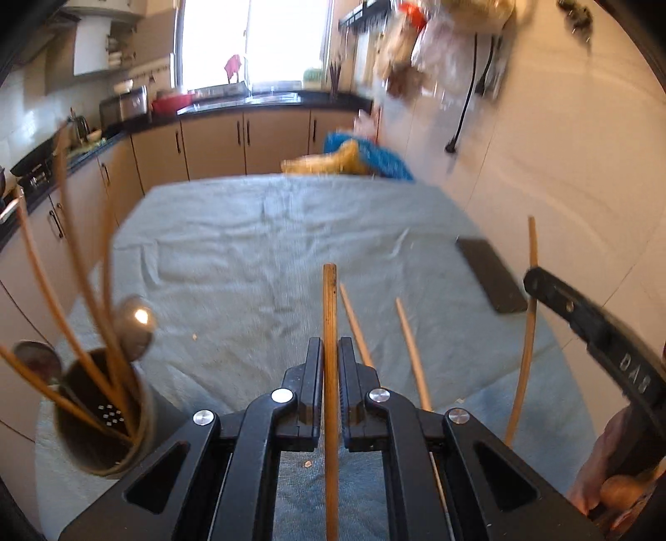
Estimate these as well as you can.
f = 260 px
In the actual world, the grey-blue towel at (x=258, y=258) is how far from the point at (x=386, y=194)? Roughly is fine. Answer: 32 cm
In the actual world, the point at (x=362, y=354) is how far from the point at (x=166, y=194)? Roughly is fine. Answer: 50 cm
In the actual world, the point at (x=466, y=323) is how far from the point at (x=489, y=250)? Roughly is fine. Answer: 19 cm
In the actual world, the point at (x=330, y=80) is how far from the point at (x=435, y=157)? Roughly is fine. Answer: 127 cm
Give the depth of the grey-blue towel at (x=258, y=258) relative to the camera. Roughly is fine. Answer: 33 cm
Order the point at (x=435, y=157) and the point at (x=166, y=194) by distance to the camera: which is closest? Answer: the point at (x=166, y=194)
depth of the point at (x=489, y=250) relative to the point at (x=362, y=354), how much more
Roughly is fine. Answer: 15 cm
